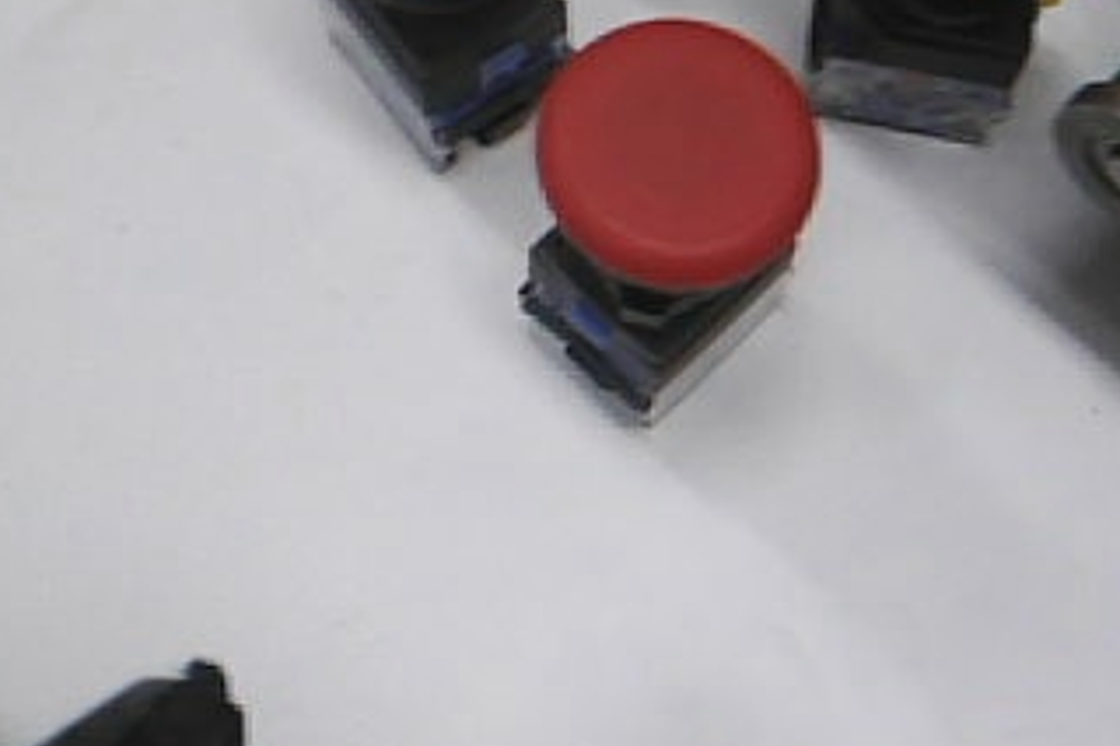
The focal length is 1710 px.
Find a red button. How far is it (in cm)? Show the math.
Location: (673, 127)
Edge pixels: (537, 155), (817, 155)
Apparent size = 817 - 537 = 280 px
Real size ≈ 3.7 cm
Depth = focal length · real size / apparent size = 1710 · 3.7 / 280 = 22.6 cm
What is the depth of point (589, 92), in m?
0.225
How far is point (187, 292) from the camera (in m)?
0.286
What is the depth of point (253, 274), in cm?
28.8
